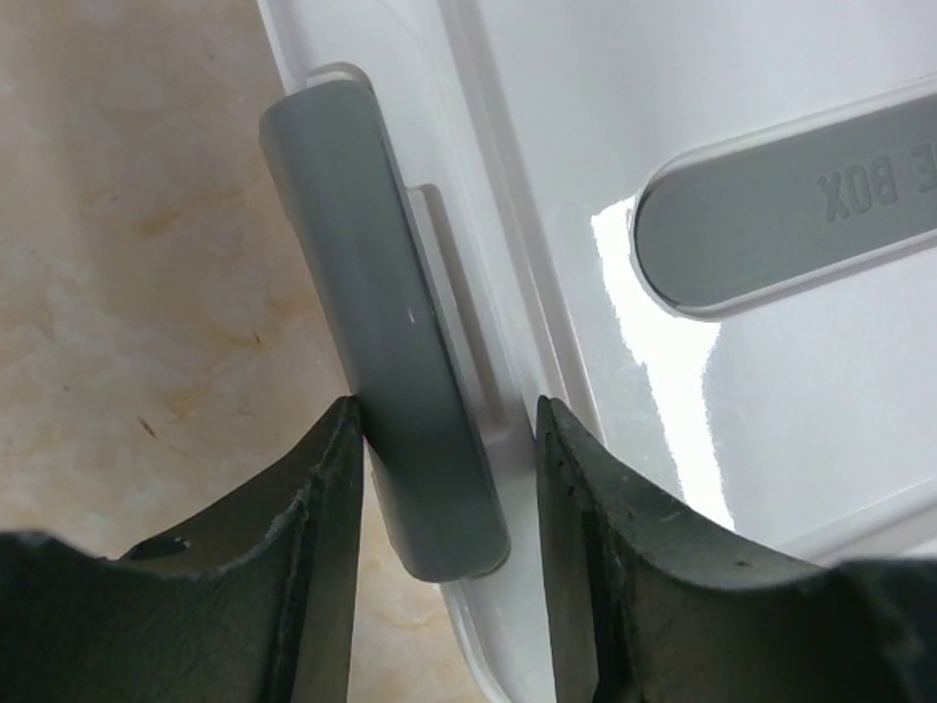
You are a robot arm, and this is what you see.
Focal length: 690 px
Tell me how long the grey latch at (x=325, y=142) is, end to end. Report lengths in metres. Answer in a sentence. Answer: Along its longest axis, the grey latch at (x=325, y=142) measures 0.099m.
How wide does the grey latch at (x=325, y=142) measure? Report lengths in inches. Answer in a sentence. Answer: For the grey latch at (x=325, y=142), the width is 0.8in.
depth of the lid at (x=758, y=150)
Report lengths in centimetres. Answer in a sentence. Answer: The range from the camera to the lid at (x=758, y=150) is 15.3cm.
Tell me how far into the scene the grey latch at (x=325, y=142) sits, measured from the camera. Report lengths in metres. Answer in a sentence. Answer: The range from the camera to the grey latch at (x=325, y=142) is 0.129m.
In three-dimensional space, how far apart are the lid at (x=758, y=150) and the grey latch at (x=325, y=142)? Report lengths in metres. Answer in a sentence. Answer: The grey latch at (x=325, y=142) lies at a distance from the lid at (x=758, y=150) of about 0.095m.
